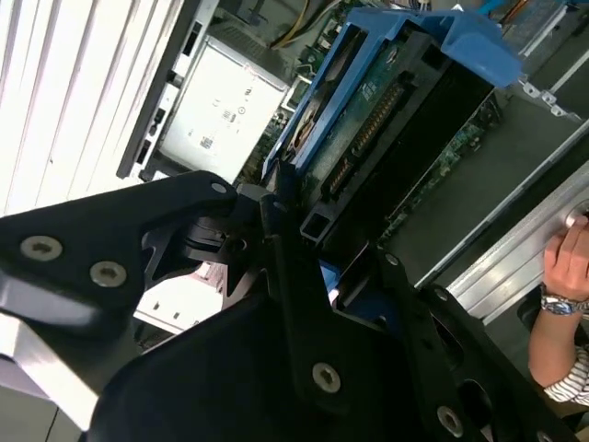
Q1. What's the distance from my viewpoint to the spot at pixel (133, 158)?
A1. 13.4 inches.

Q2. What's the distance from my viewpoint to the spot at pixel (226, 116)?
A2. 12.9 inches.

Q3. What's the distance from my viewpoint to the spot at pixel (502, 57)?
A3. 3.6 inches.

Q4. What's the distance from my viewpoint to the spot at pixel (471, 92)?
A4. 4.0 inches.

Q5. What's the distance from my viewpoint to the spot at pixel (567, 377)?
A5. 28.5 inches.

Q6. What's the distance from my viewpoint to the spot at pixel (499, 155)?
A6. 16.2 inches.

Q7. Work out how far the spot at pixel (116, 343) is from the camera's viewpoint.
A7. 2.6 inches.

Q8. how far away is the spot at pixel (499, 155) from the spot at pixel (116, 343)
A8. 17.6 inches.

